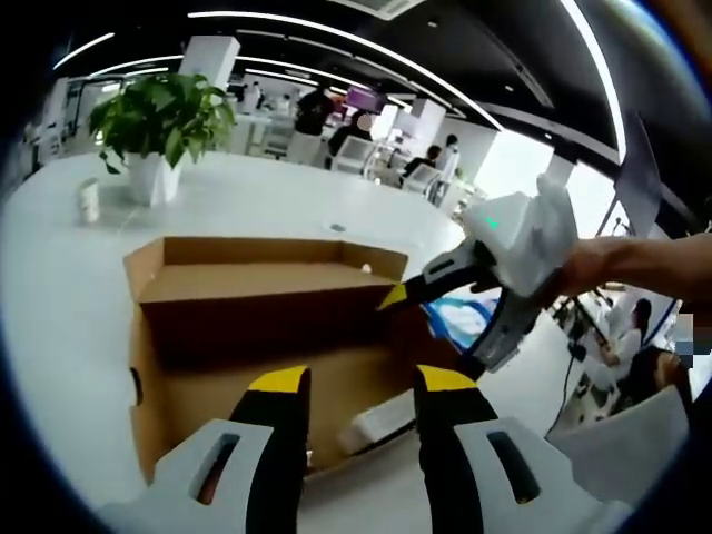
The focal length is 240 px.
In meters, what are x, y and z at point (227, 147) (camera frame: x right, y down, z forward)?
(-0.322, -0.279, 0.435)

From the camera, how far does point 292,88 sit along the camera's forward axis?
4.514 meters

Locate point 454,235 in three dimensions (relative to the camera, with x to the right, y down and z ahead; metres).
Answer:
(0.360, -0.122, 0.889)

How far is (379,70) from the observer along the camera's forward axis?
436.0 cm

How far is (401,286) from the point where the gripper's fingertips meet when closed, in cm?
12.7

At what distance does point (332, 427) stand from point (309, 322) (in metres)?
0.116

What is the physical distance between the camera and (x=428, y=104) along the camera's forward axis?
4976 mm

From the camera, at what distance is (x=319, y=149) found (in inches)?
104.77

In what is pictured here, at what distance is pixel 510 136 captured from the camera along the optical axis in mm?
4237

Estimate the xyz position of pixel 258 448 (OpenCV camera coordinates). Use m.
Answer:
(-0.030, 0.052, 0.047)

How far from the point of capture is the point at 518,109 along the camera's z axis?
3195 millimetres

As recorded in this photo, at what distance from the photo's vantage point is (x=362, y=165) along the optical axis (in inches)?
108.68

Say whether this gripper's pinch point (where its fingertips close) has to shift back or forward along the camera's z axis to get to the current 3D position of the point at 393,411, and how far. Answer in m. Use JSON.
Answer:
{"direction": "forward", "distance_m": 0.047}

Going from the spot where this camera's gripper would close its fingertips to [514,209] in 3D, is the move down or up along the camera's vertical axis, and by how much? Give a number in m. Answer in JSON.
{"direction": "up", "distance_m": 0.087}

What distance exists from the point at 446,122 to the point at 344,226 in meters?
6.939

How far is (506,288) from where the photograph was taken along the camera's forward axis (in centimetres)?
16.3

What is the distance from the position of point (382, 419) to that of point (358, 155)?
2870 millimetres

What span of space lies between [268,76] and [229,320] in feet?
21.657

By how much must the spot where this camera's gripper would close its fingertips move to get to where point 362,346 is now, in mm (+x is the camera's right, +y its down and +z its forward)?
(0, 55, 171)

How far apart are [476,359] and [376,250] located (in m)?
0.214

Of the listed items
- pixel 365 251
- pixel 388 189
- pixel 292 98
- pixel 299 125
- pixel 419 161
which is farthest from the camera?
pixel 292 98

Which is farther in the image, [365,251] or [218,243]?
[365,251]

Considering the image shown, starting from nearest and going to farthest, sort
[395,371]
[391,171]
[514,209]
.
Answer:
[514,209] < [395,371] < [391,171]

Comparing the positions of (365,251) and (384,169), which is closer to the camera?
(365,251)

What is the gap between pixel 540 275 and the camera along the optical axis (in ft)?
0.396

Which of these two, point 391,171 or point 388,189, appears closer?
point 388,189

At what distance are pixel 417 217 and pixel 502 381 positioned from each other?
680 mm
